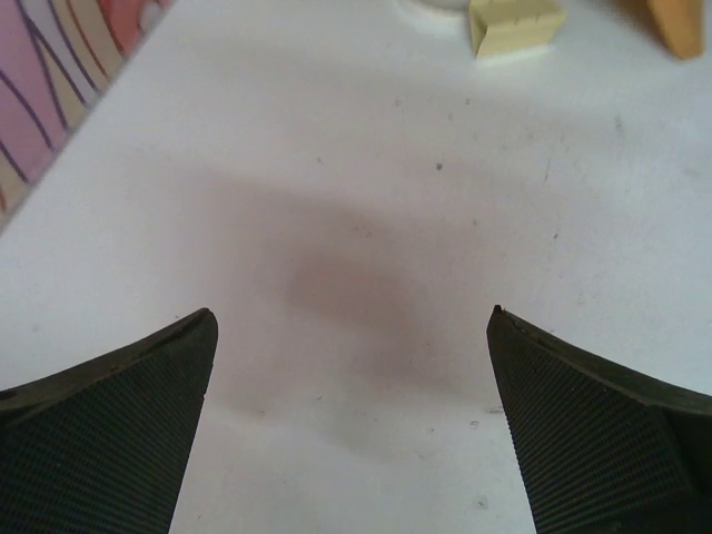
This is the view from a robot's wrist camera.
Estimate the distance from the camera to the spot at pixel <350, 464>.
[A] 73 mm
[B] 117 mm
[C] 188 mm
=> C
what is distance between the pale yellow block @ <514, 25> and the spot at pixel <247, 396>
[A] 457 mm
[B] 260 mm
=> B
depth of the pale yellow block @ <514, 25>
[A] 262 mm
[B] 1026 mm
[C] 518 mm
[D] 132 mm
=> A
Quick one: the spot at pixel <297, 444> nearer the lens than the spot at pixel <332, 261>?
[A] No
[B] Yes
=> B
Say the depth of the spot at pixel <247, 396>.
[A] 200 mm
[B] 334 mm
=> A
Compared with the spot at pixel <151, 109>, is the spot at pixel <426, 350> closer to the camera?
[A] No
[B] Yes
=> B
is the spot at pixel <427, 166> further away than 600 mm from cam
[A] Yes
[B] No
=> B
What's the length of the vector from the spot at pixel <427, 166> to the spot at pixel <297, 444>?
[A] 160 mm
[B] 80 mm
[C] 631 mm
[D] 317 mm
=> A
